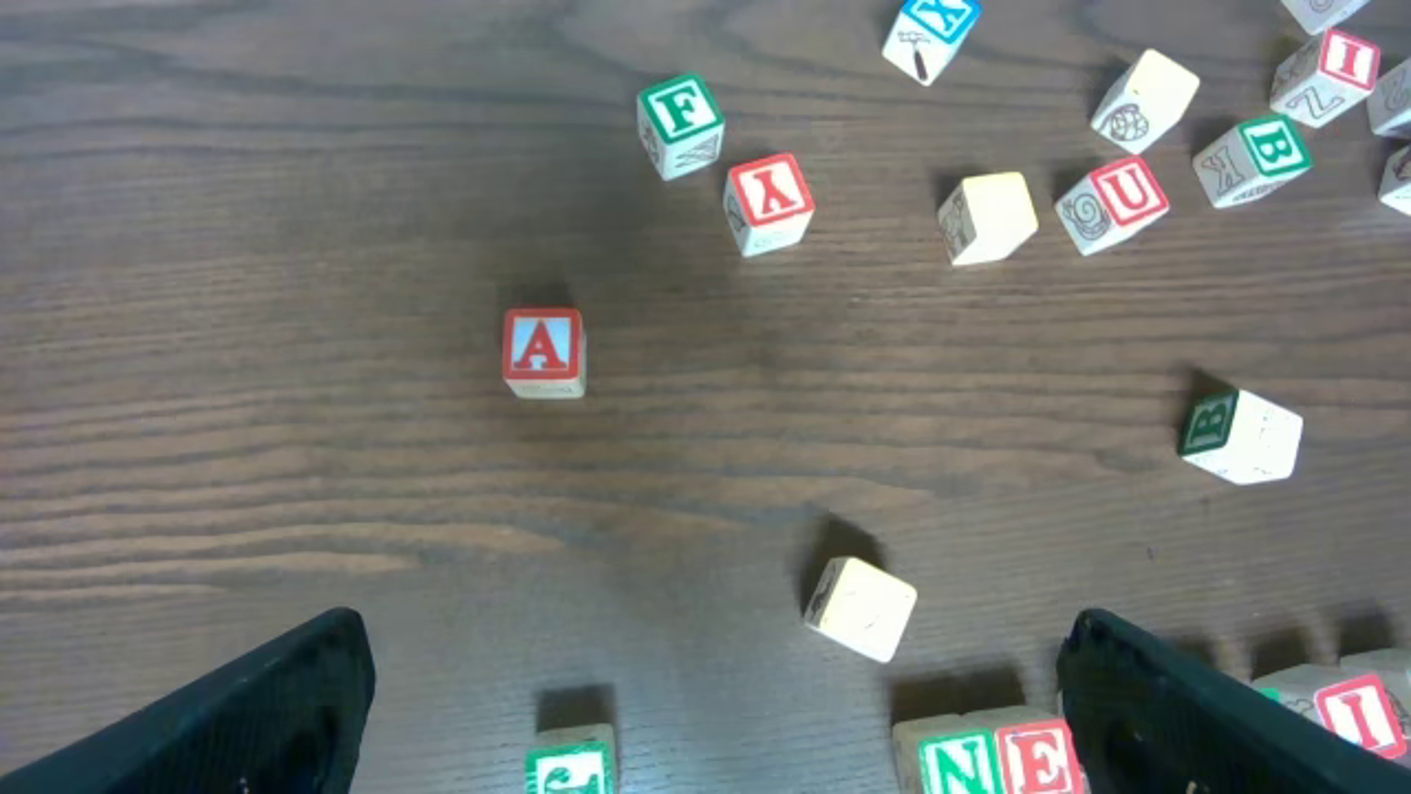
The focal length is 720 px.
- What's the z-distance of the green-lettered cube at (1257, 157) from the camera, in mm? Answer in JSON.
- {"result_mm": 337}
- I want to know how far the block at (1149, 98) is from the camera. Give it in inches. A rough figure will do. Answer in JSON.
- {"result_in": 13}
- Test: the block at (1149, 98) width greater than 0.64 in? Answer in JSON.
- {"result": true}
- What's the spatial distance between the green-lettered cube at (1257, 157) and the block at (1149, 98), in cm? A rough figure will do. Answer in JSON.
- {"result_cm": 6}
